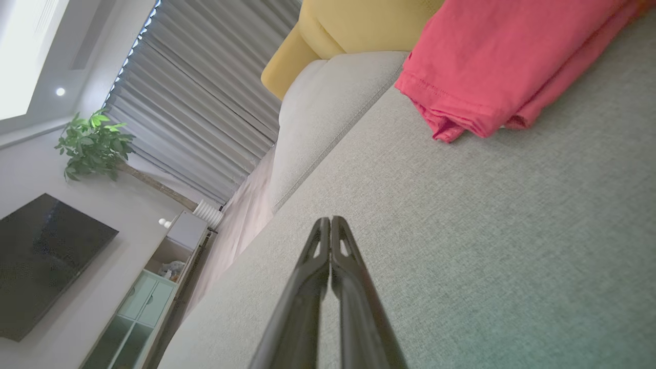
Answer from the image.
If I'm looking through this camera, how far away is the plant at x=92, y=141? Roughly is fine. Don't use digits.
two hundred fifty-nine centimetres
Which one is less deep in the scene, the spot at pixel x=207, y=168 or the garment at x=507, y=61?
the garment at x=507, y=61
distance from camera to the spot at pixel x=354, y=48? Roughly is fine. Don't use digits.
one hundred fourteen centimetres
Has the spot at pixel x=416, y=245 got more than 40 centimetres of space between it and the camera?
no
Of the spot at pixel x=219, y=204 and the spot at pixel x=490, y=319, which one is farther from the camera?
the spot at pixel x=219, y=204
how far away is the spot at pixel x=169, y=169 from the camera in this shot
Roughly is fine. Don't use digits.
three hundred seventy-one centimetres
